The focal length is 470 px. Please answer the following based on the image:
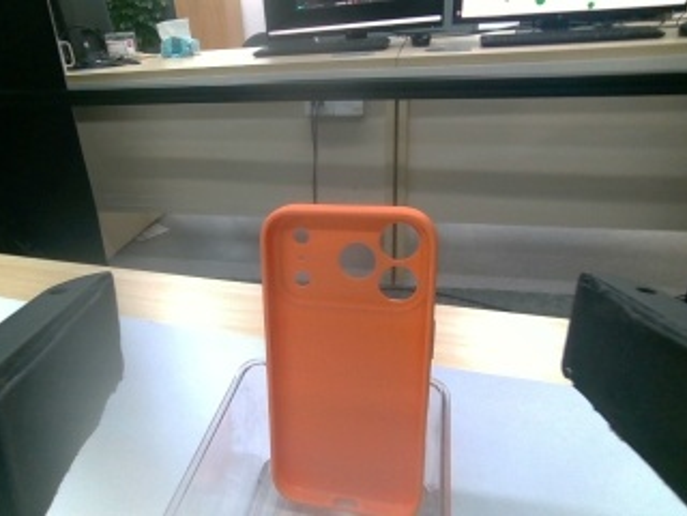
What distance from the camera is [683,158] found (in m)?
1.293

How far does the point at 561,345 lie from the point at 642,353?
325 mm

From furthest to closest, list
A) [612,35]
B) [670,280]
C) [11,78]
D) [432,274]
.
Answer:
1. [670,280]
2. [612,35]
3. [11,78]
4. [432,274]

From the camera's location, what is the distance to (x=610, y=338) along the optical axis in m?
0.086

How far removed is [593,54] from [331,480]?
1.264m

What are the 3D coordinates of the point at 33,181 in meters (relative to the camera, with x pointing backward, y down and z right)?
(-1.274, -0.223, -0.904)

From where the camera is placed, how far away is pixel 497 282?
167.5cm

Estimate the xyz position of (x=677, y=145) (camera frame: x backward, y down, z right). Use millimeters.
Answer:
(-1278, -290, 853)

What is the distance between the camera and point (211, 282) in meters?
0.468

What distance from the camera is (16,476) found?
0.185ft

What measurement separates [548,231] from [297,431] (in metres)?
1.602

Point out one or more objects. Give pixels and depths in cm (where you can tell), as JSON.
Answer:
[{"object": "orange phone case", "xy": [351, 355], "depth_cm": 21.7}, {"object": "clear plastic tray", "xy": [211, 461]}]

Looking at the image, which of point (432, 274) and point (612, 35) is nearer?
point (432, 274)

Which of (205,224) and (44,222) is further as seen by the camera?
(205,224)

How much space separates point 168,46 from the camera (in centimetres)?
171.6

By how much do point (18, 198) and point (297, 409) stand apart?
1479 millimetres

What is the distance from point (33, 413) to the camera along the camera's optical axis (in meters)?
0.060

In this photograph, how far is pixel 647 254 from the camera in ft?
5.274
